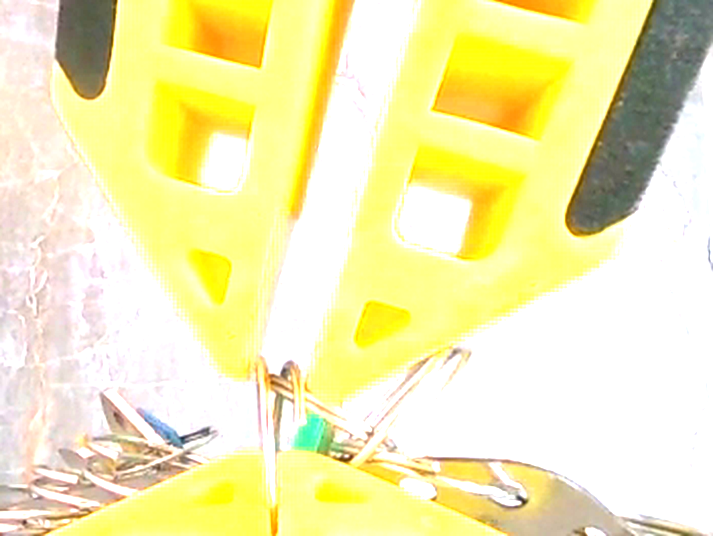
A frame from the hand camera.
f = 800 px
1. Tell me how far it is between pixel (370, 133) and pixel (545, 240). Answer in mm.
They're about 207 millimeters apart.
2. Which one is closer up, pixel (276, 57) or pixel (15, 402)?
Pixel (276, 57) is nearer.
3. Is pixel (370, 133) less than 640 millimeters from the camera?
yes
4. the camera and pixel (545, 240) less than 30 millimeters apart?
no
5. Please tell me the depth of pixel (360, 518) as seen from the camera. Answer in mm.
Close to 77 millimeters.
